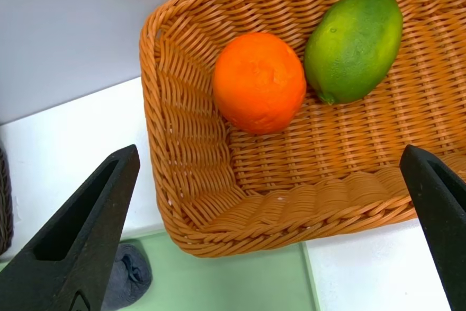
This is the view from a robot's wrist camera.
The orange fruit at column 258, row 77 — how wide is it in reality? Roughly is fine. Don't use digits. sixty-nine millimetres
So how far away from us is the pale green tray in this picture? Roughly is fine. Don't use digits. three hundred one millimetres
Camera distance of the orange fruit at column 258, row 77? Roughly is fine. Don't use digits. two hundred thirty-nine millimetres
